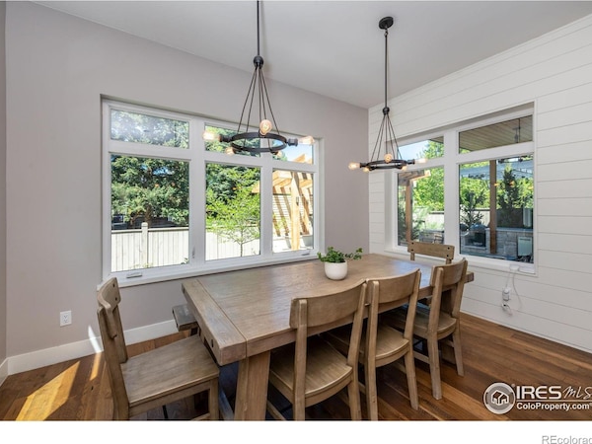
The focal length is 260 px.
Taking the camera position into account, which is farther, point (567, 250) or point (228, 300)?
point (567, 250)

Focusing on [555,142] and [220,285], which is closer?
[220,285]

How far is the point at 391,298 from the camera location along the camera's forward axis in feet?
4.86

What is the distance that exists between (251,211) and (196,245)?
791 millimetres

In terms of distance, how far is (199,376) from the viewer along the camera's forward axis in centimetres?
131

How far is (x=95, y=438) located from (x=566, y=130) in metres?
4.09

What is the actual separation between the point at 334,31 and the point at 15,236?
3.28 metres

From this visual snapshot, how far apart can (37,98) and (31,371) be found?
222cm

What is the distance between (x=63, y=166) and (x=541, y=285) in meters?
4.62

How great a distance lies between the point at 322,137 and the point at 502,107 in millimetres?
2080

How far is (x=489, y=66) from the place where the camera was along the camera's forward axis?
2.96m

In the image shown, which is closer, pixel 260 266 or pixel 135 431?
pixel 135 431

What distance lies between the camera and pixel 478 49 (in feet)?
9.27

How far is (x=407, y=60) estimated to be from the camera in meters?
2.98

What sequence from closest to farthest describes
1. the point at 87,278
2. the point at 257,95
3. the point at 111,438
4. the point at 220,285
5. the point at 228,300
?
the point at 111,438, the point at 228,300, the point at 220,285, the point at 87,278, the point at 257,95

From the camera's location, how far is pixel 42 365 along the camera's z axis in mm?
2081

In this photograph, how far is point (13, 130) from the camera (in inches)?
77.9

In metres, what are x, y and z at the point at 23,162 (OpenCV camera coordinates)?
(-2.20, -0.48, 2.02)

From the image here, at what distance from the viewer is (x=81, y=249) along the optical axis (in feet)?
7.36

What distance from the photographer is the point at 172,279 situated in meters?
2.66

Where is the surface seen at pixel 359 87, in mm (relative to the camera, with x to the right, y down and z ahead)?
(868, -1853, 3585)

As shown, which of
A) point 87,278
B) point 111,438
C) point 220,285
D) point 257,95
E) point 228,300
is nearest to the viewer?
point 111,438

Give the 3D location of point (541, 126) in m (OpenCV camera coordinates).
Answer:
(2.43, -0.94, 2.64)
